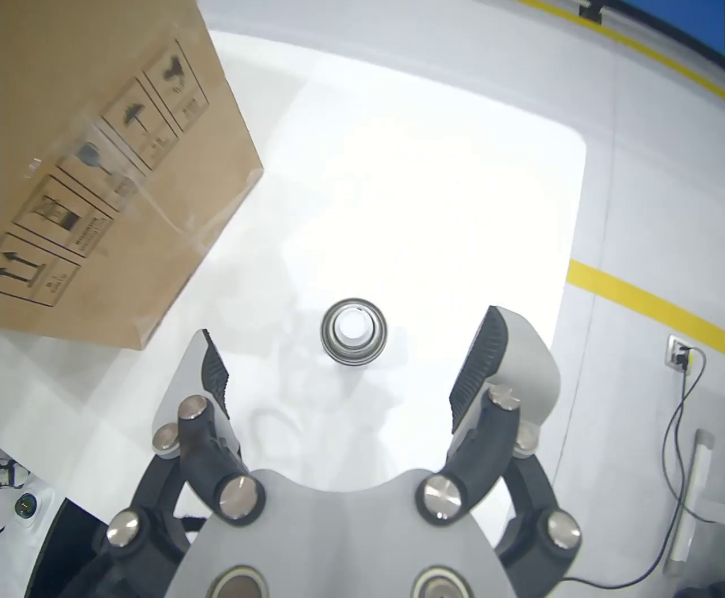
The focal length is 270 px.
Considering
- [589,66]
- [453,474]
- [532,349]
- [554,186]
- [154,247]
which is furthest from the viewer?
[589,66]

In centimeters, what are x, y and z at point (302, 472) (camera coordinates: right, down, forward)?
(-4.5, 15.3, 23.7)

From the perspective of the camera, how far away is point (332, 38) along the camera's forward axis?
129.2cm

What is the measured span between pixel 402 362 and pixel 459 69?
62.63 inches

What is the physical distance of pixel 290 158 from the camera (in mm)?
315

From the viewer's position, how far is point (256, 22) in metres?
1.334

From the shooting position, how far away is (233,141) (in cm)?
24.7

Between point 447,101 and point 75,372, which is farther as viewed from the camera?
point 447,101

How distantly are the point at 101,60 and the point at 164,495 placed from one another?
0.206 meters

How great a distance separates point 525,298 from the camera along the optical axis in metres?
0.269

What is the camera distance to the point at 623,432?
0.793m

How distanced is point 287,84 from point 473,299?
358mm

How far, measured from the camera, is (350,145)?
12.52 inches

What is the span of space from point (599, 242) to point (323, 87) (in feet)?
3.958

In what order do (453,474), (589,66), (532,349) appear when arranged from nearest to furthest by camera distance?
1. (453,474)
2. (532,349)
3. (589,66)

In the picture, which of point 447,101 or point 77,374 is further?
point 447,101

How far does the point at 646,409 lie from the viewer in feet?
2.695

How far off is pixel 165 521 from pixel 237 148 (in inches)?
11.13

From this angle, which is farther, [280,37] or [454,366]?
[280,37]

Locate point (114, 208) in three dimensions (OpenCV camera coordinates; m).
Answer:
(-0.159, -0.059, 0.173)

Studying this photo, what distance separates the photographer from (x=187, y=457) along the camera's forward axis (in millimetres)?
68

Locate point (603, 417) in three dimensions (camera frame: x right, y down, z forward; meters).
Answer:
(0.793, 0.379, 0.808)

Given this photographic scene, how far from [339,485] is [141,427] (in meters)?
0.190
